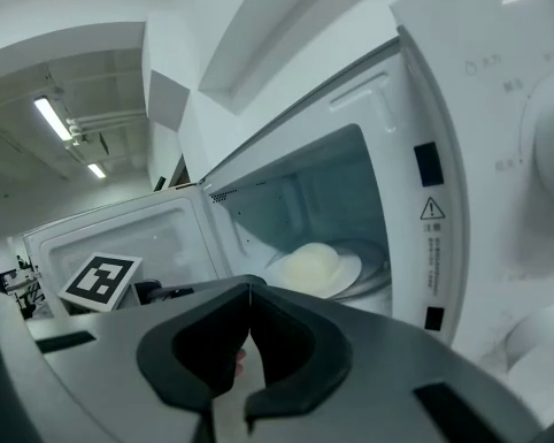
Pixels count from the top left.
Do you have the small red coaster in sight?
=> no
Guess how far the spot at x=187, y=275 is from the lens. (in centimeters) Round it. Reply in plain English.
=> In this image, the depth of the spot at x=187, y=275 is roughly 30 centimetres.
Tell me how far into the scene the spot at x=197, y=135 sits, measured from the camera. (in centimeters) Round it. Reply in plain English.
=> Seen from the camera, the spot at x=197, y=135 lies at a depth of 65 centimetres.
